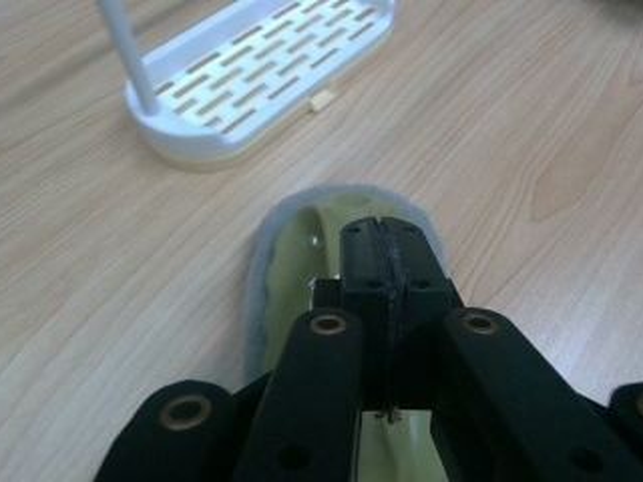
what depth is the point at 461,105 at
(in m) 0.243 meters
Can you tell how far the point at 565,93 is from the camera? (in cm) 24.9 centimeters
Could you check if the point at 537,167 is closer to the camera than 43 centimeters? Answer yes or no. yes
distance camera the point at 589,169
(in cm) 22.4 centimeters
